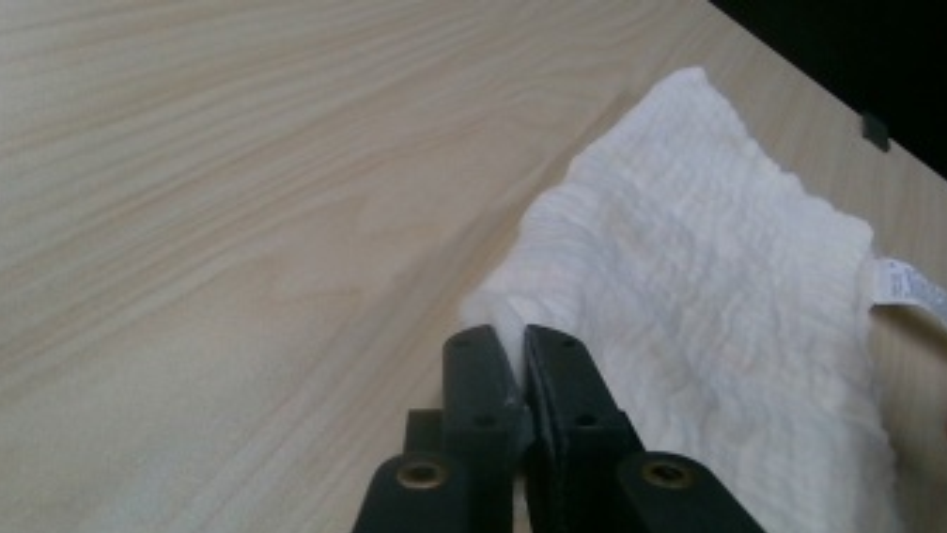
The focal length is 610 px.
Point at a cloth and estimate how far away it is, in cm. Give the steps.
Pixel: (686, 260)
Endpoints: (565, 181), (891, 481)
Span in pixels = √((891 − 565)² + (481 − 181)²) = 443 px
Actual span ≈ 14.7 cm
Distance = focal length × actual span ÷ span in pixels = 610 × 14.7 ÷ 443 = 20.2 cm
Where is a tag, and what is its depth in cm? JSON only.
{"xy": [906, 289], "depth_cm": 27.6}
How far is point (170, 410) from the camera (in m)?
0.13
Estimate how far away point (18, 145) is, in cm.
15.0
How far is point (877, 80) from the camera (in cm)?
47.1
